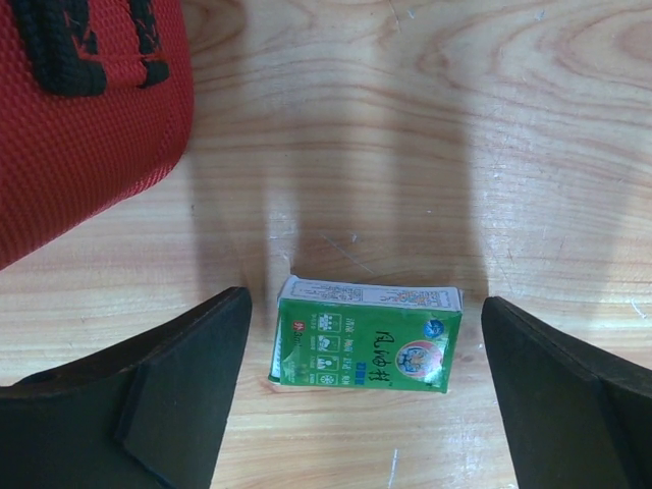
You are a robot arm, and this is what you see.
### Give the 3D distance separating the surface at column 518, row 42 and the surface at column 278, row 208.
about 3.4 inches

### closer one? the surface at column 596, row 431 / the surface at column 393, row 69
the surface at column 596, row 431

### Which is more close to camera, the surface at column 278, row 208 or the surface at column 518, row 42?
the surface at column 518, row 42

